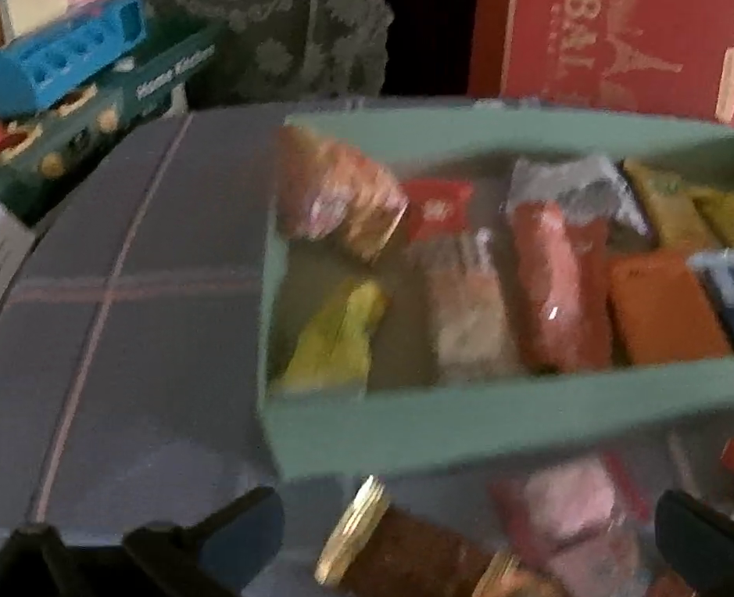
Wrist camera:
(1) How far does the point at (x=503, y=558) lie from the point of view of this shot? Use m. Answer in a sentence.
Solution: Seen from the camera, the point at (x=503, y=558) lies at a depth of 0.217 m.
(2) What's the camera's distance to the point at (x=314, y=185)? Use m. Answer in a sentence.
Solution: The camera sees the point at (x=314, y=185) at a depth of 0.311 m.
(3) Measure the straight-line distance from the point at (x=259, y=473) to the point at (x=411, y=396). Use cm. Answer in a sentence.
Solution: The 3D distance between the point at (x=259, y=473) and the point at (x=411, y=396) comes to 8.9 cm.
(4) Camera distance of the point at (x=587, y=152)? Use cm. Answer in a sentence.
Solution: Seen from the camera, the point at (x=587, y=152) lies at a depth of 40.9 cm.
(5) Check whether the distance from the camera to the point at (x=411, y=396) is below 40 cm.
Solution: Yes
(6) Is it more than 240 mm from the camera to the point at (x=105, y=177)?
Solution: Yes
